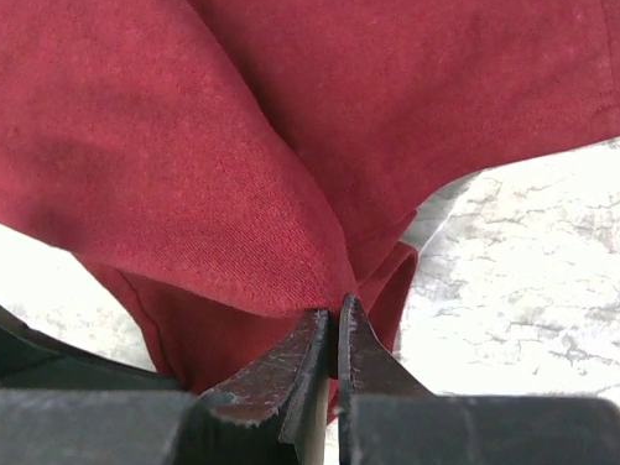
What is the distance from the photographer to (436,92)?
0.219 m

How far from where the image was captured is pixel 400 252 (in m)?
0.233

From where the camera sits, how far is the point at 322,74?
0.236 metres

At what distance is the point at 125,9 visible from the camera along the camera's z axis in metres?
0.217

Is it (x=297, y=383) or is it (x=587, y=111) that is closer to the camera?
(x=297, y=383)

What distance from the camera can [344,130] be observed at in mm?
233

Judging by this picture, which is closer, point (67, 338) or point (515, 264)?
point (515, 264)

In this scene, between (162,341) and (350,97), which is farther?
(162,341)

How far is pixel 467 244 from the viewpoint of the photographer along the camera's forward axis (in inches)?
9.02

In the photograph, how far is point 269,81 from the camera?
246mm

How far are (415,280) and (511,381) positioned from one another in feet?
0.222

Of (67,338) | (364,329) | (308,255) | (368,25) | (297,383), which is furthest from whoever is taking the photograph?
(67,338)

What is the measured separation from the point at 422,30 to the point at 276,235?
4.78 inches

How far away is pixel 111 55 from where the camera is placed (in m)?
0.219

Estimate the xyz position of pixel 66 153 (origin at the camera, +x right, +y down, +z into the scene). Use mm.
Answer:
(-110, -35, 231)

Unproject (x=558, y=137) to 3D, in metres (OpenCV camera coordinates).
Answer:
(0.111, -0.042, 0.208)

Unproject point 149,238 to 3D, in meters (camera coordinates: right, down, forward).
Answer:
(-0.065, 0.002, 0.203)

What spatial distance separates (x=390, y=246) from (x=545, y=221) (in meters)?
0.072

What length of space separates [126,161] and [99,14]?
0.066 meters

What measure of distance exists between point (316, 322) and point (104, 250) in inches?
5.31

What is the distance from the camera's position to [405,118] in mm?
225

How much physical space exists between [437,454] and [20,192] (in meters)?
0.259

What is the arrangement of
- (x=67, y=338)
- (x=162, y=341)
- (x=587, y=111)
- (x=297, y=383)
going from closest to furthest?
(x=297, y=383) → (x=587, y=111) → (x=162, y=341) → (x=67, y=338)
